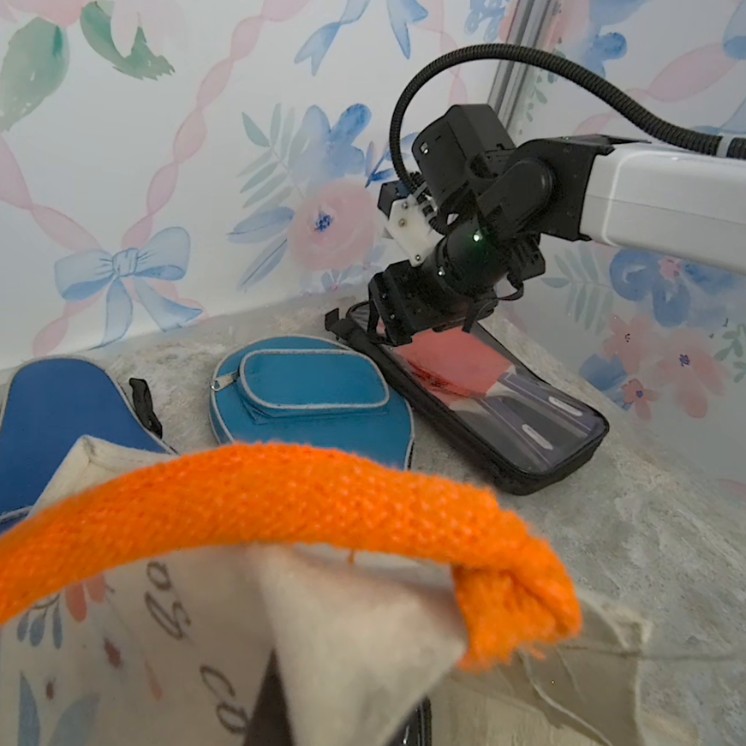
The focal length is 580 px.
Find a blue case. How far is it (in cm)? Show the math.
Pixel: (295, 389)
Edge pixels: (213, 381), (409, 410)
Apparent size = sqrt((409 - 213)**2 + (410 - 381)**2) = 198 px
Real size ~ 18.8 cm
Distance = focal length * real size / apparent size = 580 * 18.8 / 198 = 55.1 cm
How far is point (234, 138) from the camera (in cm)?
59.3
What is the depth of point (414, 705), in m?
0.076
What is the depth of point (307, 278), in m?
0.755
